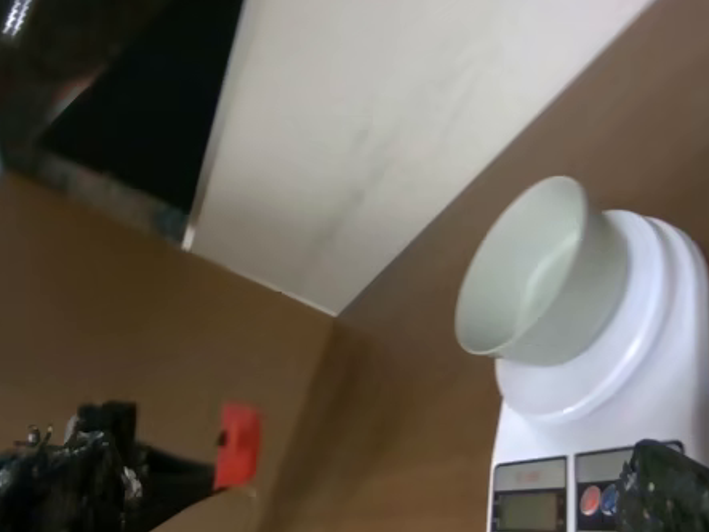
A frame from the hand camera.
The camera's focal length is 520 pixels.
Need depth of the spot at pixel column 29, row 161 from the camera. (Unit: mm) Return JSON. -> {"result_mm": 1157}
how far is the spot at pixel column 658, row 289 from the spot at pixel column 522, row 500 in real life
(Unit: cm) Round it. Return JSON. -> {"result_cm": 15}
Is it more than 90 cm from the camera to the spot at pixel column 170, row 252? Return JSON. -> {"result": true}
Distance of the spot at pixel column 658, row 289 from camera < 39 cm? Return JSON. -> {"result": true}
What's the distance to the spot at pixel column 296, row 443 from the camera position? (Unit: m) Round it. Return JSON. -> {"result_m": 0.96}
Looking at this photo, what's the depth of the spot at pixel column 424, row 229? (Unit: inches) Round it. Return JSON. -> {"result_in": 34}
